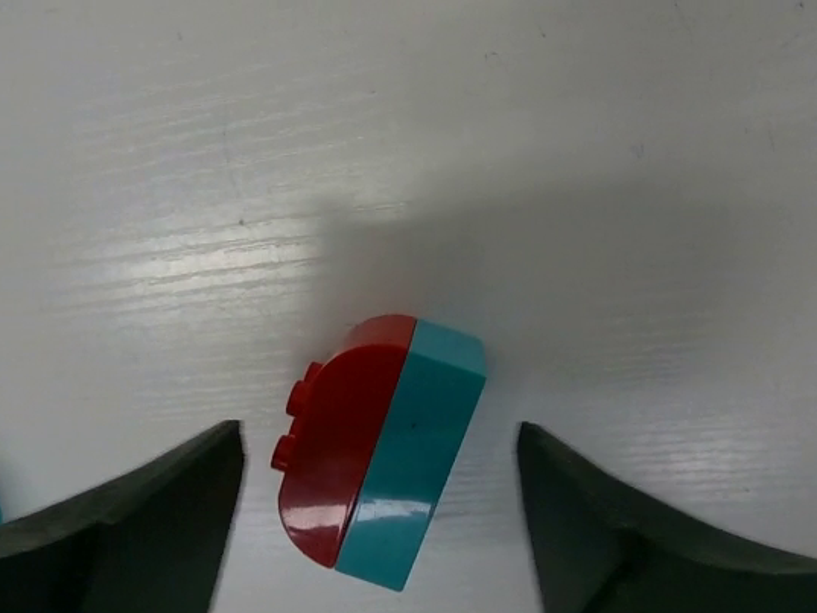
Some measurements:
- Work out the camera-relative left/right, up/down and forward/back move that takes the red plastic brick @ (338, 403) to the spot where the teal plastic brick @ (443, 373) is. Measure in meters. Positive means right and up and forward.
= (0.024, 0.007, -0.005)
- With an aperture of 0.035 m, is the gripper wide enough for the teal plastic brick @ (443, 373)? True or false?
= true
